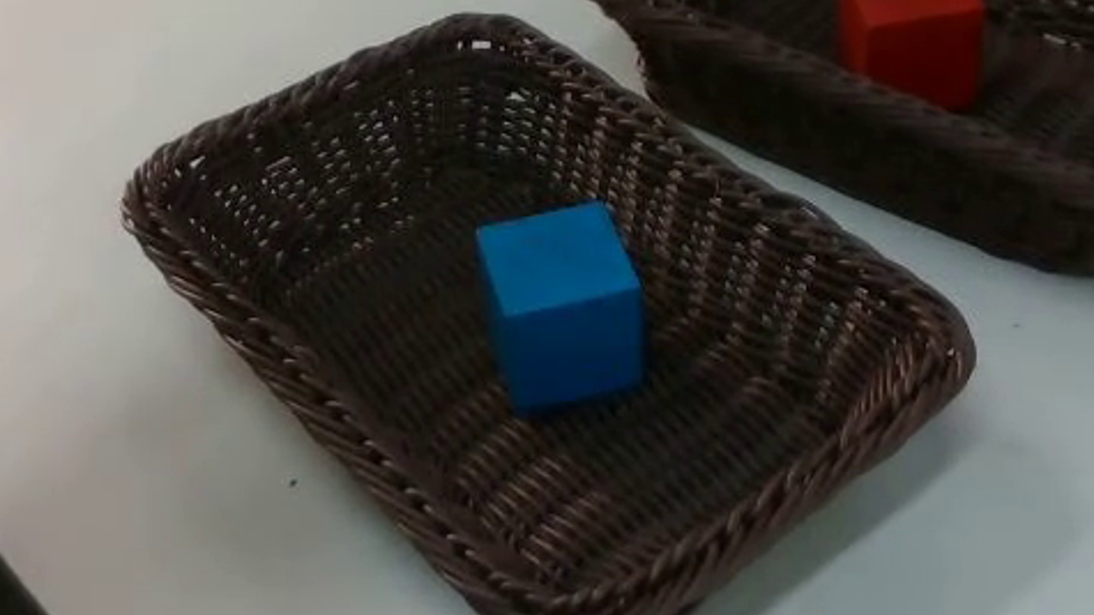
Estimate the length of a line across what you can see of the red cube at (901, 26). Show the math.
Actual span: about 5.9 cm
Opposite edges: (839, 26), (982, 26)
Span in the image = 982 - 839 = 143 px
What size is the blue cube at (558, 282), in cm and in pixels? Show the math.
Actual span: about 6.9 cm
Opposite edges: (542, 212), (586, 396)
Span in the image = sqrt((586 - 542)^2 + (396 - 212)^2) = 189 px
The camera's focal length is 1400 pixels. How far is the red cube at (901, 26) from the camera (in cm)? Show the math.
Distance = focal length * actual span / span in the image = 1400 * 5.9 / 143 = 57.8 cm
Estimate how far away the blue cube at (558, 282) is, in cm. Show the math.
Distance = focal length * actual span / span in the image = 1400 * 6.9 / 189 = 51.1 cm
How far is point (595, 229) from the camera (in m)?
0.505
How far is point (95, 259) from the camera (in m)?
0.610
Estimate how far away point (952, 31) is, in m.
0.577
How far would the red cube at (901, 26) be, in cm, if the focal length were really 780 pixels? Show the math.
Distance = focal length * actual span / span in the image = 780 * 5.9 / 143 = 32.2 cm
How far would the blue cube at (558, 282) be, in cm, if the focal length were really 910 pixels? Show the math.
Distance = focal length * actual span / span in the image = 910 * 6.9 / 189 = 33.2 cm
